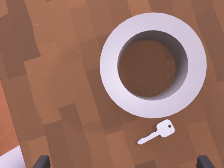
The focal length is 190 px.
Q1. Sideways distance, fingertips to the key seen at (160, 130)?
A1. Right by 53 millimetres

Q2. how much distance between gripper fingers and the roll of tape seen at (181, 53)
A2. Approx. 146 millimetres

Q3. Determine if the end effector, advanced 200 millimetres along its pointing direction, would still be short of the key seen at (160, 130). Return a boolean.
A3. False

